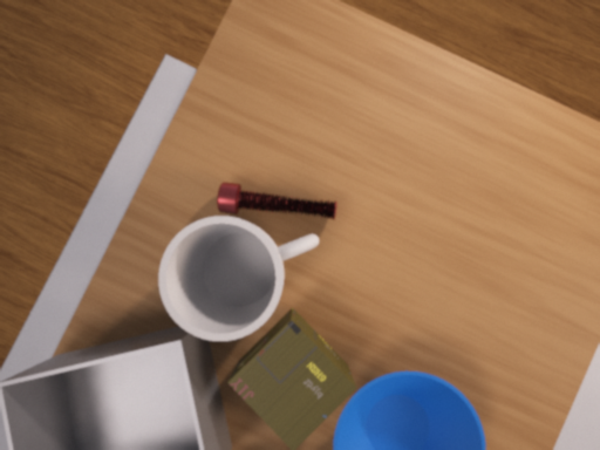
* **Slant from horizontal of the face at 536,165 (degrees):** 0°
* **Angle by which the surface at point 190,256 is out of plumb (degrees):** 4°
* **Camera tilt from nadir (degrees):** 3°
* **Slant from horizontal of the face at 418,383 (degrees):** 48°
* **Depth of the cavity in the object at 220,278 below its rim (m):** 0.068m
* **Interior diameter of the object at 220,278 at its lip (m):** 0.070m
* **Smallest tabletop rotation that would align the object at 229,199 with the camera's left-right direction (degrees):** 7°
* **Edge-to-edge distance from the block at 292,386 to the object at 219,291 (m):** 0.014m
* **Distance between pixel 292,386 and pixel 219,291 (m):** 0.096m
